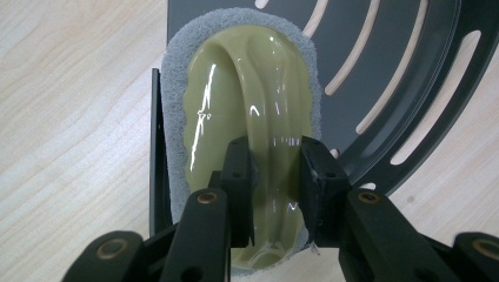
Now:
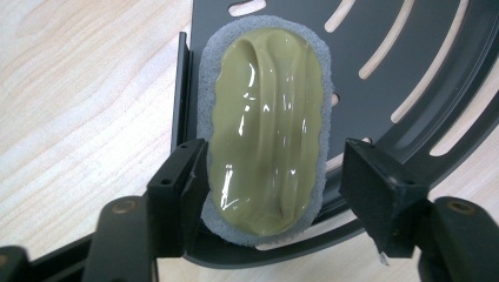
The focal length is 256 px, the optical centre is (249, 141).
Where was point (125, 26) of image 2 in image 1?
[104, 56]
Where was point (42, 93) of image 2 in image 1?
[29, 122]
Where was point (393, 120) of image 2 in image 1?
[358, 131]
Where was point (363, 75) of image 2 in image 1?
[329, 92]
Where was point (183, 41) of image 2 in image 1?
[156, 76]
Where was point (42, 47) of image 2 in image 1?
[27, 79]
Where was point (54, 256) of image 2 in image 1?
on the gripper
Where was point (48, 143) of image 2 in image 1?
[38, 168]
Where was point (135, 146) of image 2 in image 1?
[120, 166]
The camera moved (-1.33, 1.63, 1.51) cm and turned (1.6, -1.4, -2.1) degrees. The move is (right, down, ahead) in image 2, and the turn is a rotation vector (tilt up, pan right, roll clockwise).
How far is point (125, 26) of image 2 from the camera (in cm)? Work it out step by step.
Match in image 1: (104, 56)
Lens distortion: small
Without the rotation = (104, 56) rotated by (-1.6, 1.4, 2.1) degrees = (116, 60)
Shift in y = 60 - 26 = 34 px
Pixels from centre = 60 - 141 = -81 px
Depth = (focal length · move down - pixels from centre · move ahead) / shift = (256 · 1.63 - (-81) · 1.51) / 34 = (417.28 - (-122.31)) / 34 = 539.59 / 34 = 15.9 cm
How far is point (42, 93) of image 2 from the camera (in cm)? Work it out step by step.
Match in image 1: (29, 122)
Lens distortion: small
Without the rotation = (29, 122) rotated by (-1.6, 1.4, 2.1) degrees = (41, 122)
Shift in y = 122 - 93 = 29 px
Pixels from centre = 122 - 141 = -19 px
Depth = (focal length · move down - pixels from centre · move ahead) / shift = (256 · 1.63 - (-19) · 1.51) / 29 = (417.28 - (-28.69)) / 29 = 445.97 / 29 = 15.4 cm
